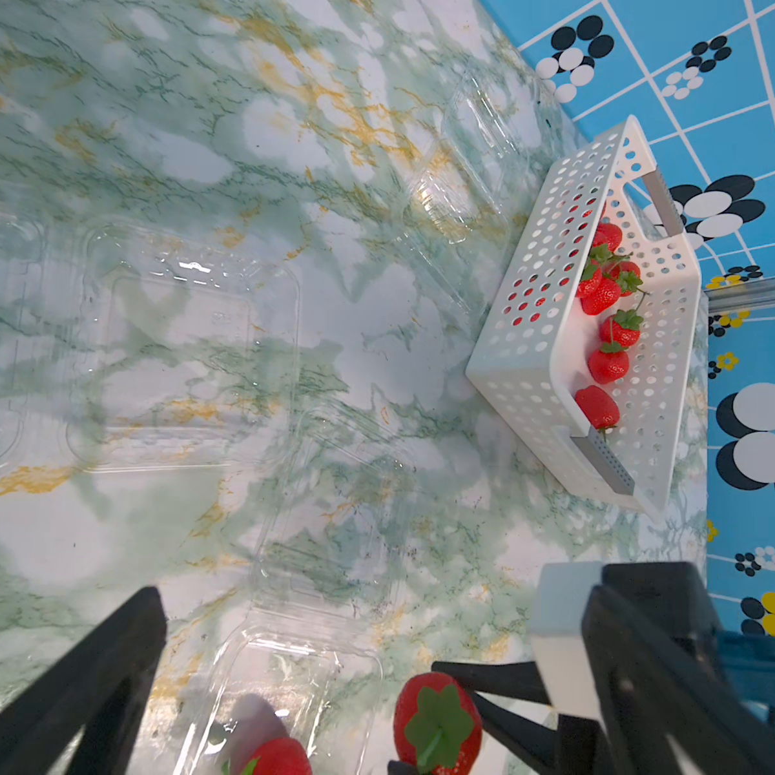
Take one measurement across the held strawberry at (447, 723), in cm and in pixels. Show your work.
Real span ≈ 3.8 cm
Edges: (393, 723), (481, 723)
Span in pixels = 481 - 393 = 88 px
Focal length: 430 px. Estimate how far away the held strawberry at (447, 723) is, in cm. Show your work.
Depth = focal length × real span / span in pixels = 430 × 3.8 / 88 = 18.6 cm
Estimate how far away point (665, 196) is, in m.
0.442
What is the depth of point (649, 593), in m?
0.124
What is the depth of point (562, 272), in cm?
33.4
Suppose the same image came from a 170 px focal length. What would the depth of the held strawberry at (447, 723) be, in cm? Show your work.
Depth = focal length × real span / span in pixels = 170 × 3.8 / 88 = 7.3 cm
